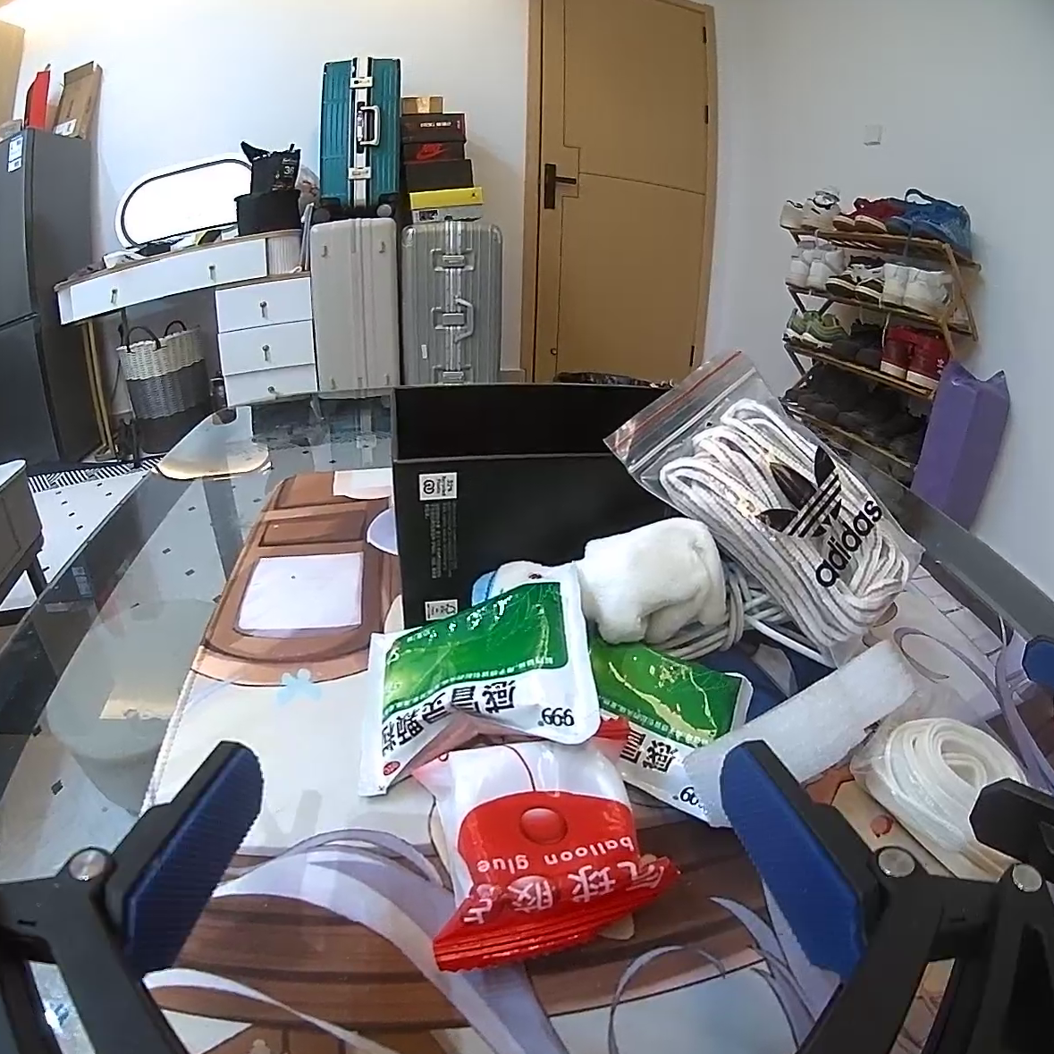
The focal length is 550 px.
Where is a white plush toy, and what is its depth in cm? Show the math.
Location: (657, 577)
Edge pixels: (635, 529), (667, 640)
Span in the image = √((667 − 635)² + (640 − 529)²) = 116 px
Actual span ≈ 4.0 cm
Distance = focal length × actual span / span in the image = 550 × 4.0 / 116 = 19.0 cm
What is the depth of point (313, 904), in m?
0.122
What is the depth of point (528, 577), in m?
0.193
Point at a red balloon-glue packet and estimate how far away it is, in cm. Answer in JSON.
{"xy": [548, 864], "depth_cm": 11.3}
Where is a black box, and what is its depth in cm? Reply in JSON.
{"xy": [439, 174], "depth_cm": 153.2}
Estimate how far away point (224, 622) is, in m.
0.221
